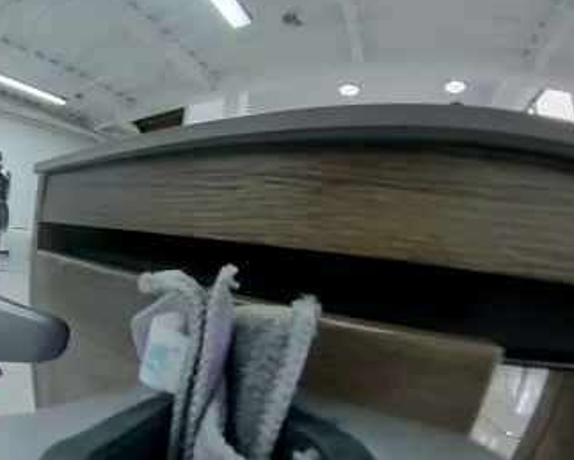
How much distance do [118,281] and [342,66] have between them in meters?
3.392

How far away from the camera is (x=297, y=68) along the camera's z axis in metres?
3.023

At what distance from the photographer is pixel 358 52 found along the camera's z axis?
8.554 feet

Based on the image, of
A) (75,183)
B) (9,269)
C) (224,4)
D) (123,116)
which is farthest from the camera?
(123,116)

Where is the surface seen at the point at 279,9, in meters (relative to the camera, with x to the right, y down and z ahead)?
(0.041, -2.142, 2.277)

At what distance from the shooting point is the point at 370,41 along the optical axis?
2.674 metres

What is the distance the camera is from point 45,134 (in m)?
3.398

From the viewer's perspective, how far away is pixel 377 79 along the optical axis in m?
2.877

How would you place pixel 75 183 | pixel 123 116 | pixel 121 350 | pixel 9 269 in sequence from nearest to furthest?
1. pixel 121 350
2. pixel 75 183
3. pixel 9 269
4. pixel 123 116

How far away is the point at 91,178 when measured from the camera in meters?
0.185

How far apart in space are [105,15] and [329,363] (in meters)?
3.512

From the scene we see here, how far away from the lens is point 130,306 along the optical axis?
0.160 meters

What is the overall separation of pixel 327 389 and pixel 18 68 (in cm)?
456.8

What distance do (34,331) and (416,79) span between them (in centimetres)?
358.0

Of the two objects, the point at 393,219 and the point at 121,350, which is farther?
the point at 121,350

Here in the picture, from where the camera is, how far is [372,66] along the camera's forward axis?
9.219 ft

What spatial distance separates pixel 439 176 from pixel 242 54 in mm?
3592

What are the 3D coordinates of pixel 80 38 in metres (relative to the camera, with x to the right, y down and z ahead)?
(-2.260, -2.382, 2.215)

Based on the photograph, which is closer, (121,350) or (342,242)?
(342,242)

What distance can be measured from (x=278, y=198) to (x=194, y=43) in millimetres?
3524

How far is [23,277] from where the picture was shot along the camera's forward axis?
2073 millimetres

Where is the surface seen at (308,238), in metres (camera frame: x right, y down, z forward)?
(0.010, 0.004, 0.133)
